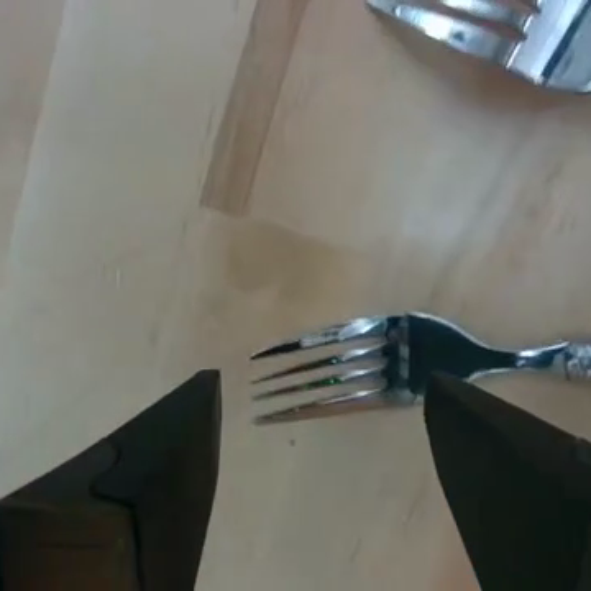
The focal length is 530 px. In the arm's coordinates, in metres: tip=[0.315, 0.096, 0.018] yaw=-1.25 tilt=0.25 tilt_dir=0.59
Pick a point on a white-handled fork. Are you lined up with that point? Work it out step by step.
White-handled fork: pixel (437, 357)
Going straight down, the gripper lands at: (324, 365)
Offset right in the picture ≈ 0.028 m
Offset up in the picture ≈ 0.002 m
Picture right, in the arm's axes = (cos(yaw), sin(yaw)) = (cos(-1.25), sin(-1.25)) = (0.315, -0.949)
Picture up, in the arm's axes = (-sin(yaw), cos(yaw)) = (0.949, 0.315)
Move = offset right * picture right + offset up * picture up = 0.028 * (0.315, -0.949) + 0.002 * (0.949, 0.315) = (0.011, -0.026) m
Target = tip + move = (0.315, 0.096) + (0.011, -0.026) = (0.326, 0.070) m
Length of the move = sqrt(0.011^2 + (-0.026)^2) = 0.028 m
Lined up (within 0.02 m)? 0.028 >= 0.02, so no
